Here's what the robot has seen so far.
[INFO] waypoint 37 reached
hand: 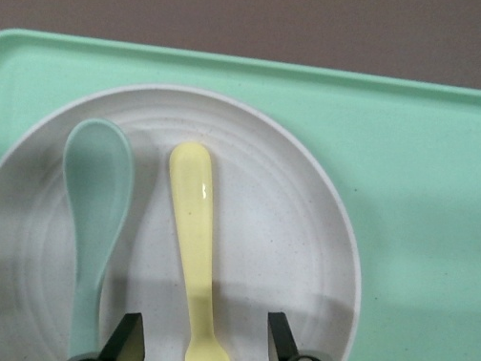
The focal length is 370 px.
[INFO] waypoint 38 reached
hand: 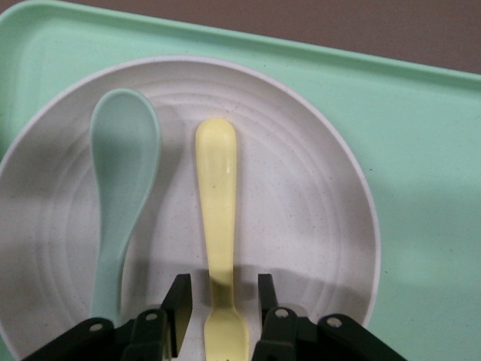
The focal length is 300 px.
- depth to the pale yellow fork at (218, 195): 16.0 centimeters
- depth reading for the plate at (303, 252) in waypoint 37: 19.9 centimeters
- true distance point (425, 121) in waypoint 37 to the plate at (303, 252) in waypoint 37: 9.5 centimeters
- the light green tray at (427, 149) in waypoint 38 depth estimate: 16.8 centimeters
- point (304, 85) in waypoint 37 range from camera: 20.1 centimeters
